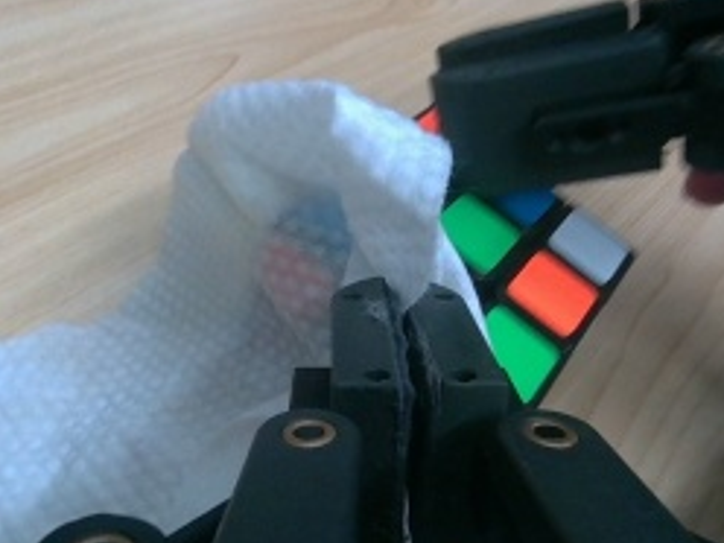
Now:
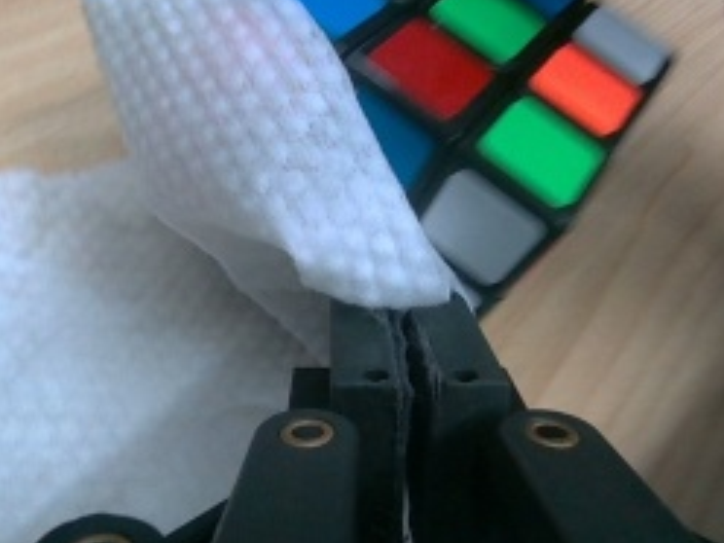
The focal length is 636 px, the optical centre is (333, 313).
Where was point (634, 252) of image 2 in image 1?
[619, 374]
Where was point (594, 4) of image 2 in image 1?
[570, 206]
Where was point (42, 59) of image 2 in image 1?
[106, 224]
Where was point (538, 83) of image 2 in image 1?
[518, 288]
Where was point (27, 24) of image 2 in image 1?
[93, 192]
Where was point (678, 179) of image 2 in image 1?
[659, 300]
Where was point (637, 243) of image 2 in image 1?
[621, 365]
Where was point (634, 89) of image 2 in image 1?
[598, 285]
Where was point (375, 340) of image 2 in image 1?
on the gripper
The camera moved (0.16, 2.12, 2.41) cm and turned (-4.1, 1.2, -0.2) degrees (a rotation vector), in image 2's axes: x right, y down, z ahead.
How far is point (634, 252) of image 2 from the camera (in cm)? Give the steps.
Match in image 1: (619, 374)
Lens distortion: small
Corrected for the turn = (619, 374) rotated by (4.1, -1.2, 0.2) degrees = (602, 329)
Parallax in y = 329 − 252 = 77 px
Pixels from centre = 329 − 313 = 16 px
Depth = (focal length × move down − pixels from centre × move ahead) ÷ parallax = (636 × 2.12 − 16 × 2.41) ÷ 77 = (1348.32 − 38.56) ÷ 77 = 1309.76 ÷ 77 = 17.0 cm
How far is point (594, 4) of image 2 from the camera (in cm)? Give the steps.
Match in image 1: (570, 206)
Lens distortion: small
Corrected for the turn = (570, 206) rotated by (4.1, -1.2, 0.2) degrees = (559, 160)
Parallax in y = 160 − 4 = 156 px
Pixels from centre = 160 − 313 = -153 px
Depth = (focal length × move down − pixels from centre × move ahead) ÷ parallax = (636 × 2.12 − (-153) × 2.41) ÷ 156 = (1348.32 − (-368.73)) ÷ 156 = 1717.05 ÷ 156 = 11.0 cm
